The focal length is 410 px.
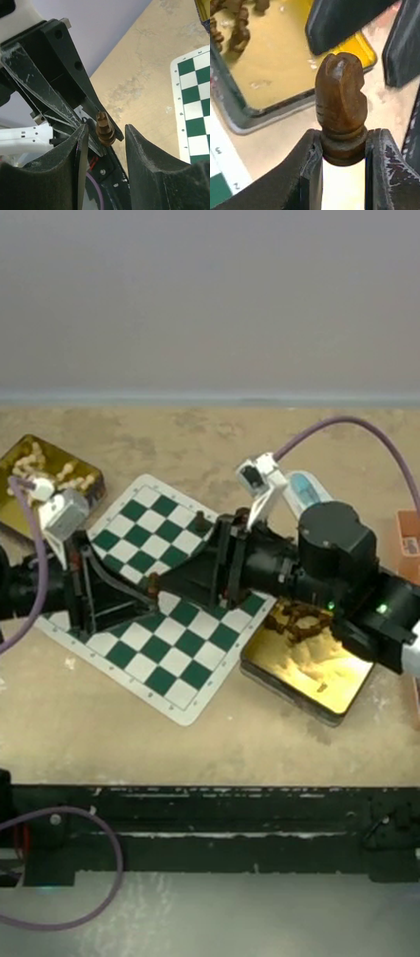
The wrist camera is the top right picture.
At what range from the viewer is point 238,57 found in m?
0.447

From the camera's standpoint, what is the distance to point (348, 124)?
127 millimetres

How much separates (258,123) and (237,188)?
62mm

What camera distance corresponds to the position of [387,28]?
573 mm

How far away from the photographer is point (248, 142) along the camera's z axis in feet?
1.359

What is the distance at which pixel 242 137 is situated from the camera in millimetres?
414

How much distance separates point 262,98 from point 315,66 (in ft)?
0.270

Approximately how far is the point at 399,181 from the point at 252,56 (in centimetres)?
37.7

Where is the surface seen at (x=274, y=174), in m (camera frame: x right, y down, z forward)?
(-0.009, 0.016, 0.102)

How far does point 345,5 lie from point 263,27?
0.353 meters

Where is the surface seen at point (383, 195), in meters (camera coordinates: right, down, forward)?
(0.015, 0.019, 0.087)

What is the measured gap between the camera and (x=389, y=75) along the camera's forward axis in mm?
118

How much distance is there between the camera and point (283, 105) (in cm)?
39.6

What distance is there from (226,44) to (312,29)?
0.329 meters

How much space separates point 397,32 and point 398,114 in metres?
0.408

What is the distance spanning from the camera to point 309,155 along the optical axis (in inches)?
4.55

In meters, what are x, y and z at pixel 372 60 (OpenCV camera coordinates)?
(0.067, -0.051, 0.463)

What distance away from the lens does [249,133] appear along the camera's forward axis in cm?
41.9
